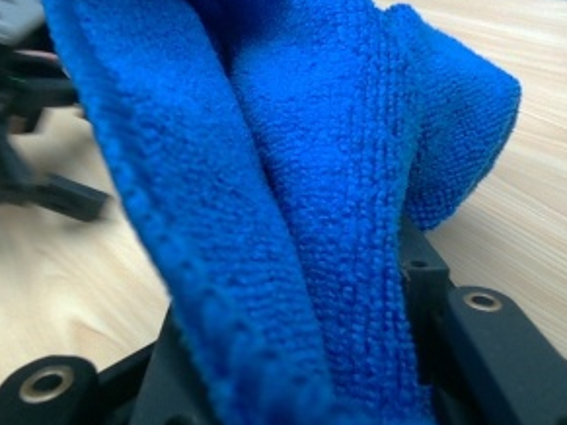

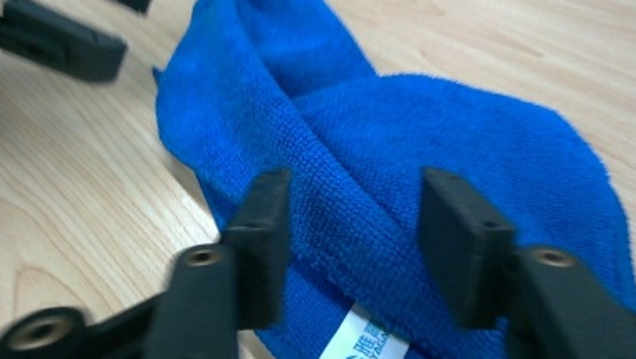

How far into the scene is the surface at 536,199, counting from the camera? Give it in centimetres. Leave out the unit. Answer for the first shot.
22.6
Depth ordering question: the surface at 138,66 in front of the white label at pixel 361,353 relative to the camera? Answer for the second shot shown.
No.
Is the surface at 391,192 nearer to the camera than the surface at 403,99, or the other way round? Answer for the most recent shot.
surface at 391,192
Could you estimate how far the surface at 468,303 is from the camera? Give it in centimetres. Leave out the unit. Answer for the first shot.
7.1
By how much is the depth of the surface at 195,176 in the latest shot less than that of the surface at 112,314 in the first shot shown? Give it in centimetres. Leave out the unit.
5.1
